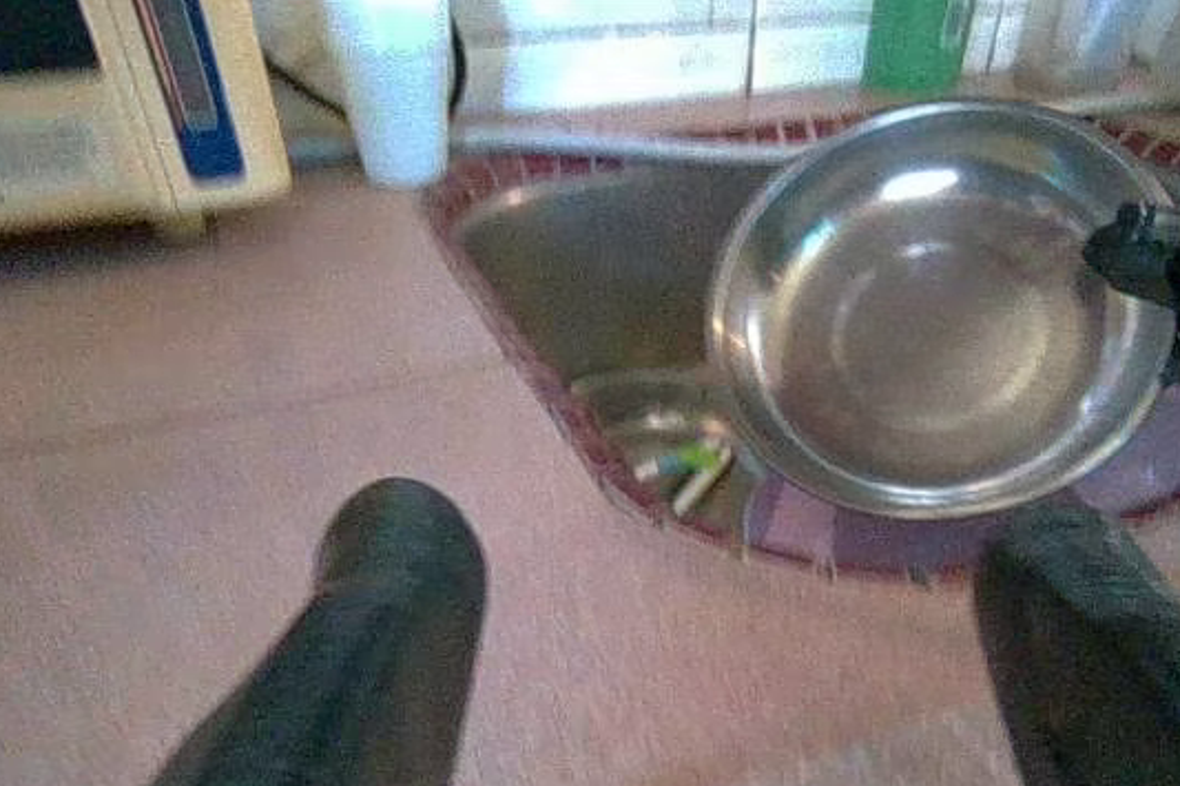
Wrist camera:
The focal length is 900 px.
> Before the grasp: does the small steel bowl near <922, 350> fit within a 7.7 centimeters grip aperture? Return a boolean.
False
